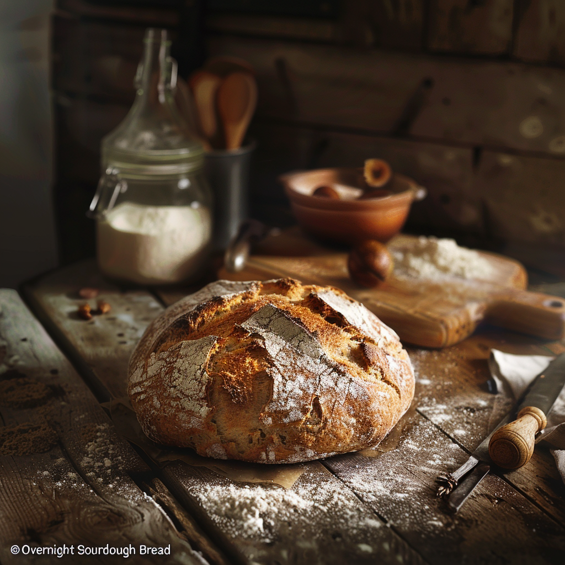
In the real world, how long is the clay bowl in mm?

161mm

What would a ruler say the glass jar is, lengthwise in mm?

286mm

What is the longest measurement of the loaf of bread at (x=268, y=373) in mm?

248mm

